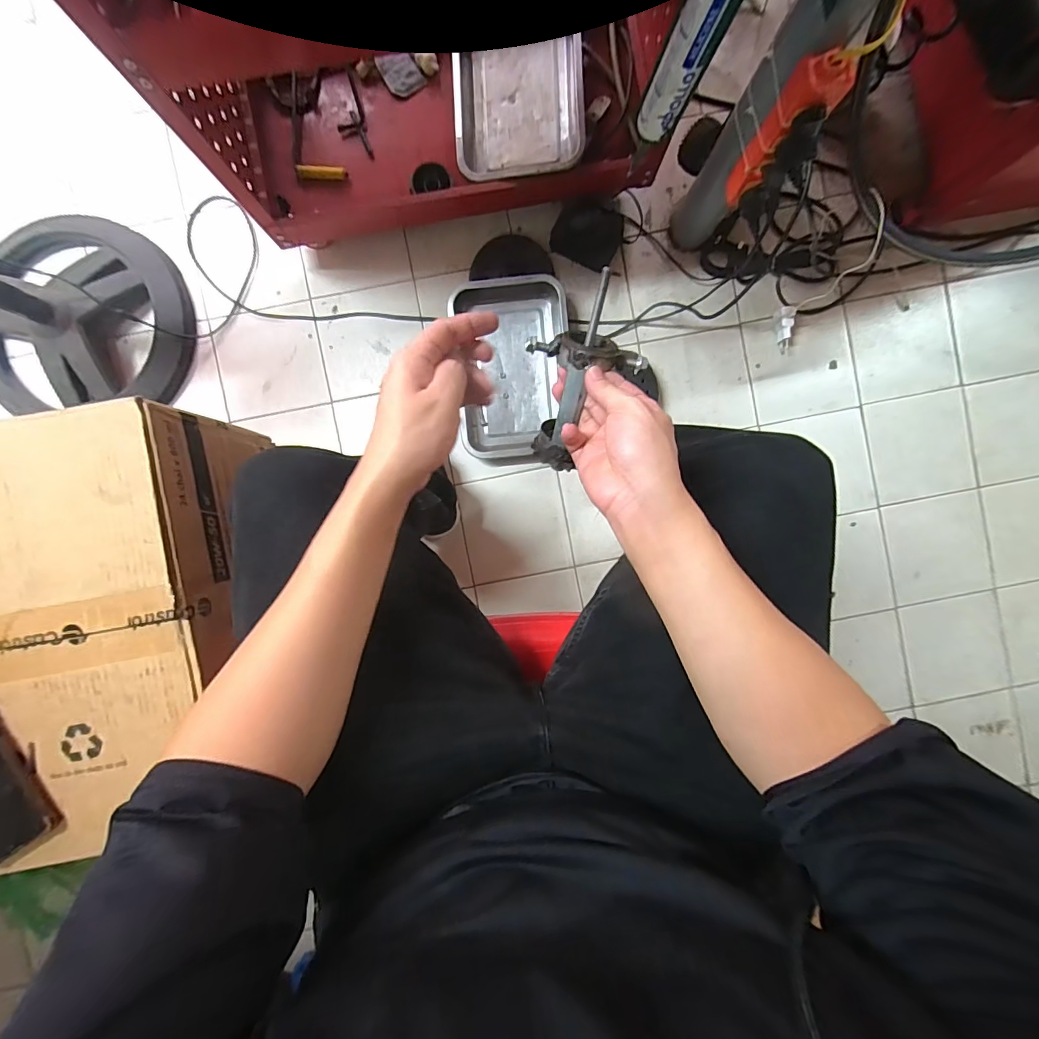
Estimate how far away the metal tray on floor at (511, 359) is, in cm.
82.9
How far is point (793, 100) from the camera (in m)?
0.55
